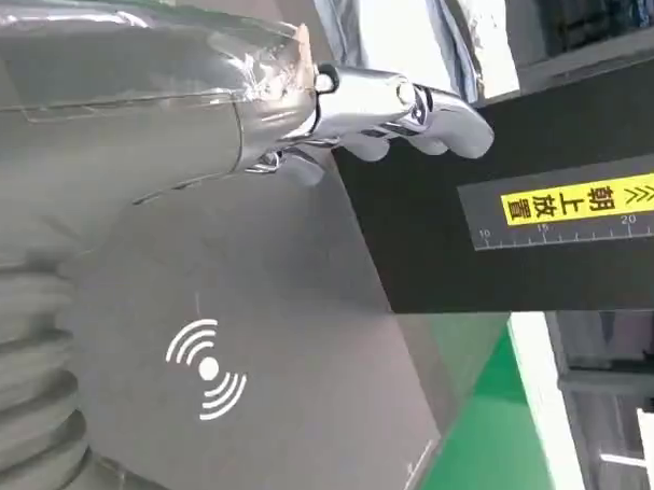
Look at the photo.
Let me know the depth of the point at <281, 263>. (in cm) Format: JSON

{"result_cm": 29.3}

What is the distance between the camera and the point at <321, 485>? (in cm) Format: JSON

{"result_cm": 30.0}

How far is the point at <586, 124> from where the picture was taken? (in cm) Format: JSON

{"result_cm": 23.1}

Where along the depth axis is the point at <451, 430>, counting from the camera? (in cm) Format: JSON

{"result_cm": 45.3}

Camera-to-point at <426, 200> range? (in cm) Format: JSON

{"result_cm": 30.8}

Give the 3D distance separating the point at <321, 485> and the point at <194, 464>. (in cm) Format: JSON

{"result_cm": 10.0}

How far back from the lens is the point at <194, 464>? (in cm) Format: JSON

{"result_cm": 23.7}

